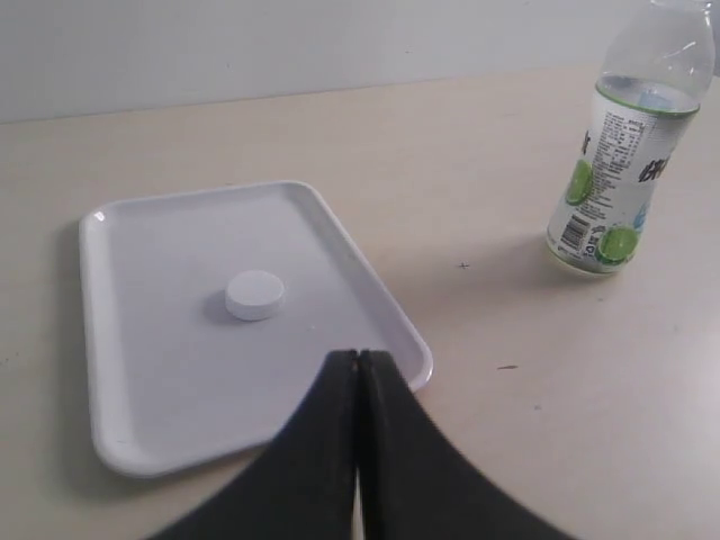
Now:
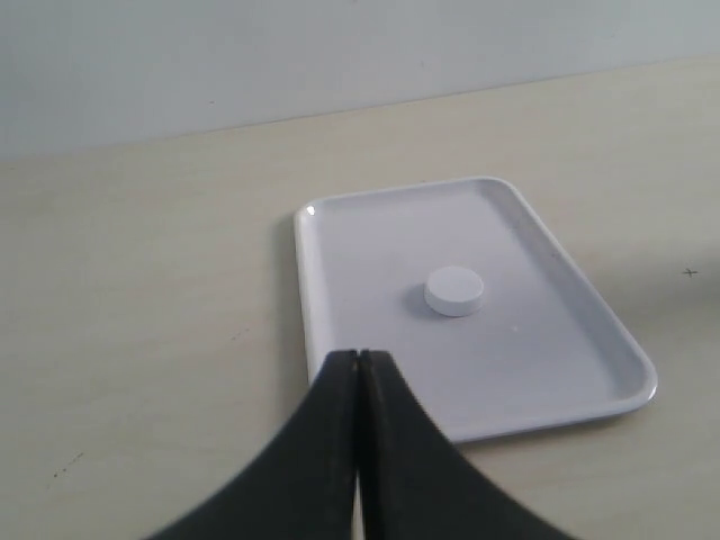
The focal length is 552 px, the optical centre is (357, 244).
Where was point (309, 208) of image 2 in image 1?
[98, 214]
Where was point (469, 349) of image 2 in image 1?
[268, 351]
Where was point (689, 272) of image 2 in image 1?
[463, 266]
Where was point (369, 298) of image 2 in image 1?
[165, 308]
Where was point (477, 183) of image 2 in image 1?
[282, 188]
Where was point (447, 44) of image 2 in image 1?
[251, 48]
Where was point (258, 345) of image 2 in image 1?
[30, 370]
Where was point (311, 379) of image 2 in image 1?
[94, 401]
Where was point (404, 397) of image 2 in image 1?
on the gripper
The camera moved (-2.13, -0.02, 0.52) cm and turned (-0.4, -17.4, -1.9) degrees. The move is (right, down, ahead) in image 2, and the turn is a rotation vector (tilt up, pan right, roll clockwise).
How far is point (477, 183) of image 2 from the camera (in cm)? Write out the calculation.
In image 1: (282, 188)
Lens distortion: small
Corrected for the turn = (282, 188) rotated by (0.4, 17.4, 1.9) degrees = (453, 184)
Parallax in x = 453 - 477 = -24 px
Pixels from centre = 453 - 357 = 96 px
Depth = (focal length * move right - pixels from centre * move ahead) / parallax = (552 * (-2.13) - 96 * 0.52) / (-24) = (-1175.76 - 49.92) / (-24) = -1225.68 / (-24) = 51.1 cm
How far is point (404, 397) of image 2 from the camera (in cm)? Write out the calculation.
In image 1: it moves with the camera, so can't triangulate
Depth by eye: about 9.4 cm
